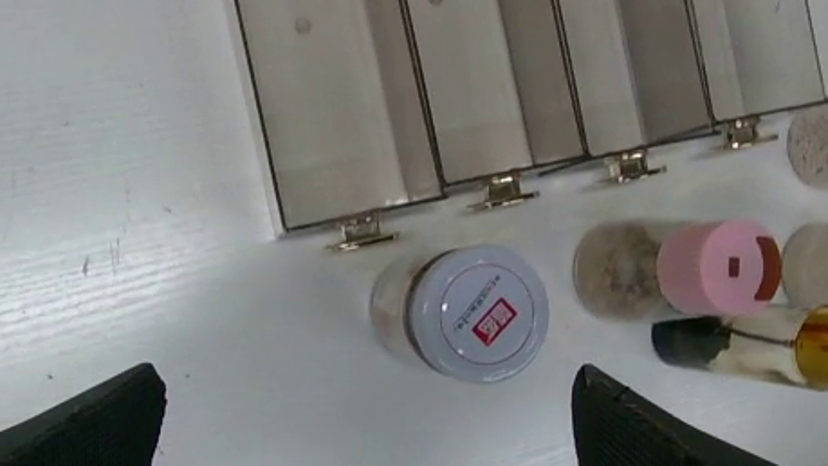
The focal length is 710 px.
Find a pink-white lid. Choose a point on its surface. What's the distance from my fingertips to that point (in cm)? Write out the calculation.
Where the fingertips would meet: pixel (362, 373), depth ≈ 14.9 cm
Pink-white lid: pixel (718, 268), depth ≈ 32.9 cm
Forward = object depth - fingertip depth = 32.9 - 14.9 = 18.0 cm
Right of the fingertips ≈ 15.9 cm
Down from the fingertips ≈ -2.9 cm
Distance = √(forward² + right² + down²) = √(18.0² + 15.9² + (-2.9)²) = 24.2 cm
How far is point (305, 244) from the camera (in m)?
0.386
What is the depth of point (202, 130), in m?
0.372
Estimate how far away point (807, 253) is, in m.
0.447
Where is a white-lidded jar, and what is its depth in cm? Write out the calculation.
Pixel: (460, 313)
Edge pixels: (460, 248), (460, 380)
Size in pixels = 380 - 248 = 132 px
Real size ≈ 5.8 cm
Depth = focal length · real size / size in pixels = 710 · 5.8 / 132 = 31.2 cm
